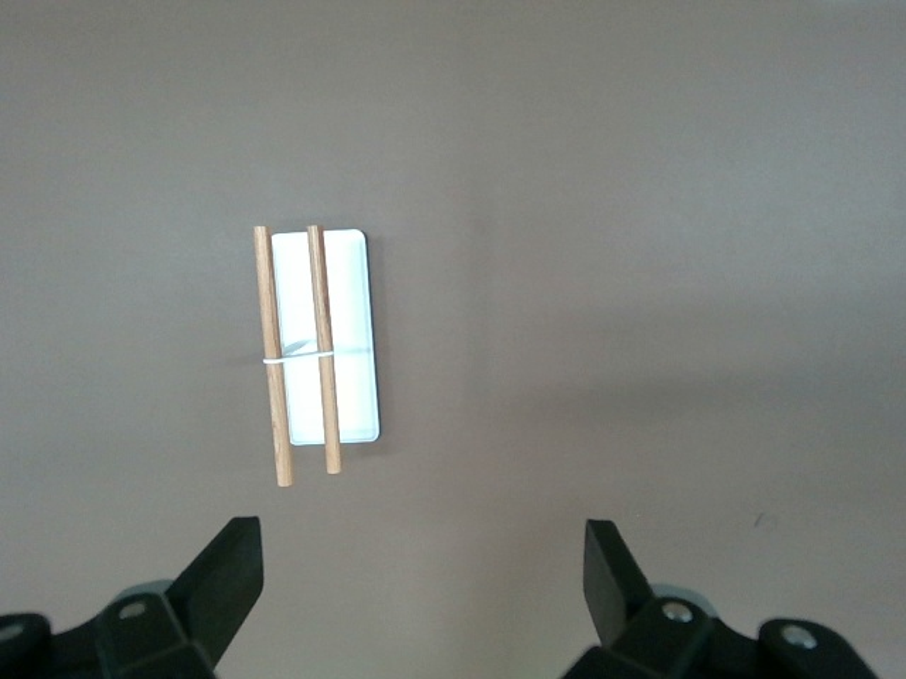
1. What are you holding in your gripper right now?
Nothing, the gripper is empty.
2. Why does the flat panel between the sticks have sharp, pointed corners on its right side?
It doesn't; the corners on the panel's right side are rounded.
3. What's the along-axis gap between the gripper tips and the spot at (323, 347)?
368 mm
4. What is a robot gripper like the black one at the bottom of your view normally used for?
It is normally used for grasping and moving objects.
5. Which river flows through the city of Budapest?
The Danube flows through Budapest.
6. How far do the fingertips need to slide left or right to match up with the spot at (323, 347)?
left by 119 mm
